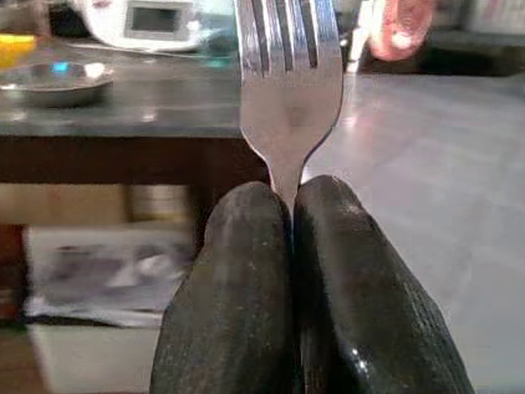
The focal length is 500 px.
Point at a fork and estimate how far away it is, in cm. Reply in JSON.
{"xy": [290, 56], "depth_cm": 11.7}
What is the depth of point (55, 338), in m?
0.994
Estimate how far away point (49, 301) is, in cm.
96.8
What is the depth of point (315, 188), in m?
0.094
